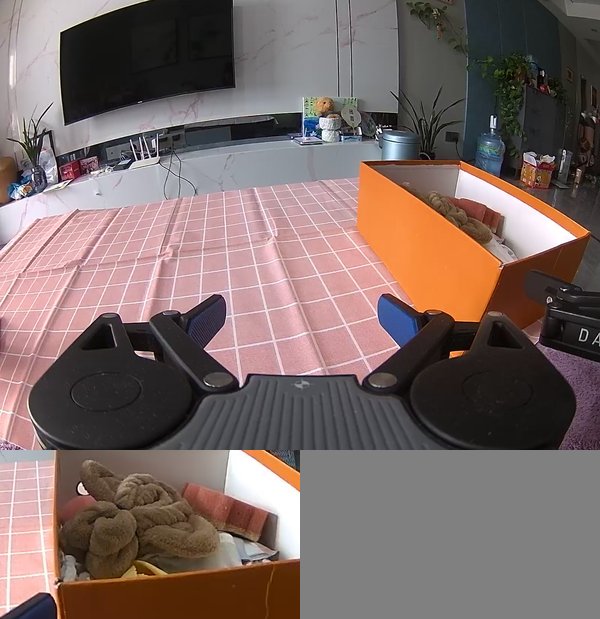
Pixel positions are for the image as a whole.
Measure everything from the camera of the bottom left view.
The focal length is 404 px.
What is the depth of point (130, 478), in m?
0.350
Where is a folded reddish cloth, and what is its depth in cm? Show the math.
Pixel: (229, 511)
Opposite edges: (182, 497), (266, 528)
Span in the image = √((266 − 182)² + (528 − 497)²) = 90 px
Actual span ≈ 8.7 cm
Distance from the camera = focal length × actual span ÷ span in the image = 404 × 8.7 ÷ 90 = 39.1 cm
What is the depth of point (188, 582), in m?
0.195
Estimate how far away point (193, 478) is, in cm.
49.4
